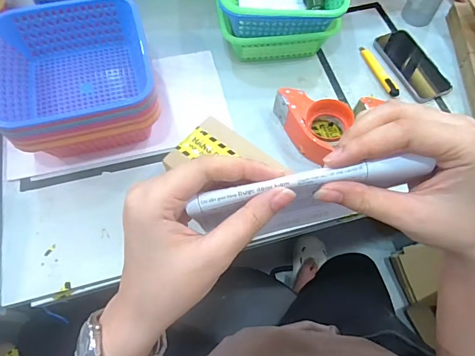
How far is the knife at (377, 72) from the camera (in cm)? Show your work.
Edge pixels: (360, 47), (397, 96)
True size across the line of sight ≈ 12.1 cm
Size in the image = sqrt((397 - 360)^2 + (96 - 47)^2) = 61 px
Focal length ≈ 370 px
Depth = focal length * true size / size in the image = 370 * 12.1 / 61 = 73.4 cm
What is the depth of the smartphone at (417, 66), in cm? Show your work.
Edge pixels: (385, 34), (437, 97)
True size across the line of sight ≈ 16.4 cm
Size in the image = sqrt((437 - 385)^2 + (97 - 34)^2) = 82 px
Depth = focal length * true size / size in the image = 370 * 16.4 / 82 = 74.0 cm
